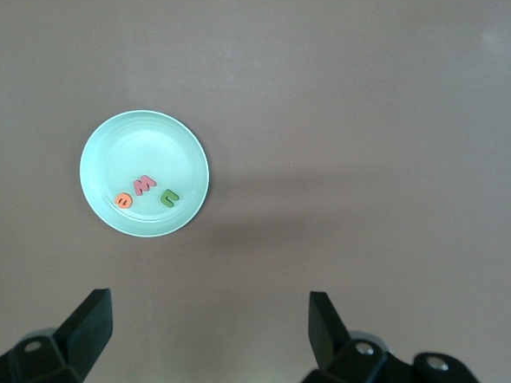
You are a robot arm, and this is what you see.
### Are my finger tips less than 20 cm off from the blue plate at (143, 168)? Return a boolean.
false

